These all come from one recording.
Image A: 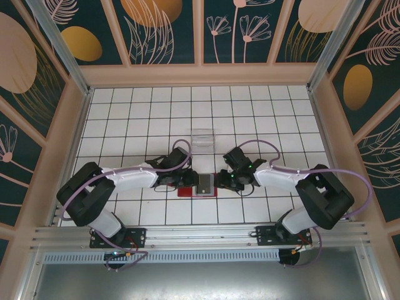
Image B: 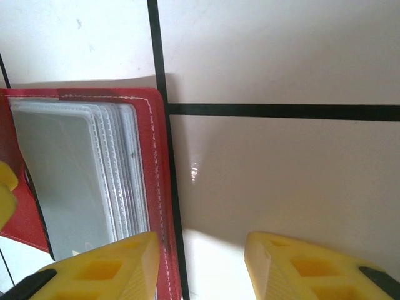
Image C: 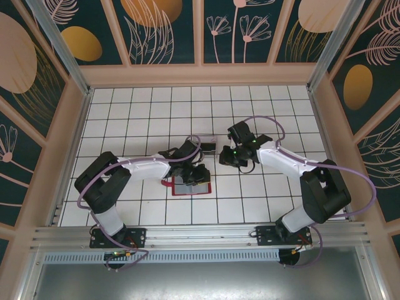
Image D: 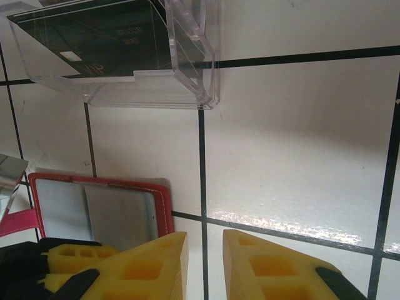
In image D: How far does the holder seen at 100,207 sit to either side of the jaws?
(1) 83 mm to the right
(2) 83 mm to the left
2
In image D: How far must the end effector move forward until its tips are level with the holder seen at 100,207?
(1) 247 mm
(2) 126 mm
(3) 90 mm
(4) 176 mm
3
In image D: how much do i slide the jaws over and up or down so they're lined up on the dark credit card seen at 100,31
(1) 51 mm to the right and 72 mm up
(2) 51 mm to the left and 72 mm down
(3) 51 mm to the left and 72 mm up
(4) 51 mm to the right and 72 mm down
3
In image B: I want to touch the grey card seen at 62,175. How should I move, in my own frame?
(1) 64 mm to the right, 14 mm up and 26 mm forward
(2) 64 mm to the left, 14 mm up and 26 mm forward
2
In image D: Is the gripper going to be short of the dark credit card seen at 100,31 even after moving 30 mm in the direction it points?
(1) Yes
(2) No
1
